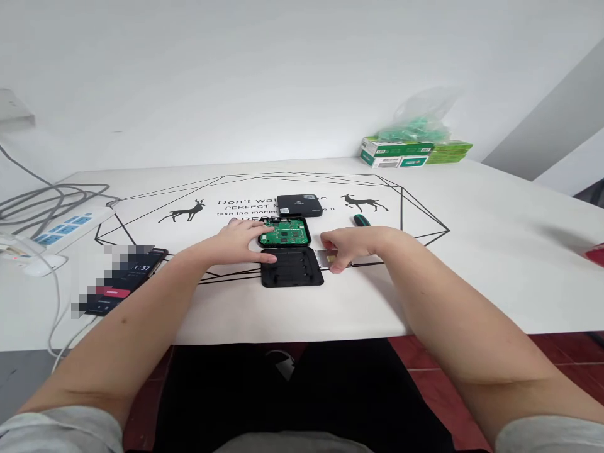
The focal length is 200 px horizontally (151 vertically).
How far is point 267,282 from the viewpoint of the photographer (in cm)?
33.4

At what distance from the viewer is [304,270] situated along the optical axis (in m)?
0.36

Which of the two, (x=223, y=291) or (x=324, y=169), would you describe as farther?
(x=324, y=169)

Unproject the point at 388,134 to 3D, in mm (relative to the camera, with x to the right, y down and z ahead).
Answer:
(283, -413, 740)

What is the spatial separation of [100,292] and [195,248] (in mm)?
204

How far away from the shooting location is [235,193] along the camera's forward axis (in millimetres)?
582

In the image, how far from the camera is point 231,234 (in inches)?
12.46

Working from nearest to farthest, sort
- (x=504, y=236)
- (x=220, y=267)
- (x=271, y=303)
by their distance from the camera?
(x=271, y=303)
(x=220, y=267)
(x=504, y=236)

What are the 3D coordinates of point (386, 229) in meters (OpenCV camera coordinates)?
(0.117, 0.006, 0.314)

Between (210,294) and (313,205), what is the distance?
35.1cm

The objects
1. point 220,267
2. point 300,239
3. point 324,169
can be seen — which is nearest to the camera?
point 220,267

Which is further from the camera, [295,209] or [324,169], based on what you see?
[324,169]

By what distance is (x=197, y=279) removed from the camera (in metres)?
0.27

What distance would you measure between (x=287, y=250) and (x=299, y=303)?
12.9 centimetres

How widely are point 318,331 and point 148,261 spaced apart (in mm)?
340

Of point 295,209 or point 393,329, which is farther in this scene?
point 295,209

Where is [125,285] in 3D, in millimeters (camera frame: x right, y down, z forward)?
(-301, 135, 290)

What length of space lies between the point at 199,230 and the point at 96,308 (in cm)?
25.2

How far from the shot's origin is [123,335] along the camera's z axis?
19.6cm

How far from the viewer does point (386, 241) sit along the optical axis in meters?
0.29

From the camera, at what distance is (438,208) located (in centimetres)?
57.1

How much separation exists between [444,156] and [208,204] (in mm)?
852

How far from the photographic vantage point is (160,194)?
0.55 meters
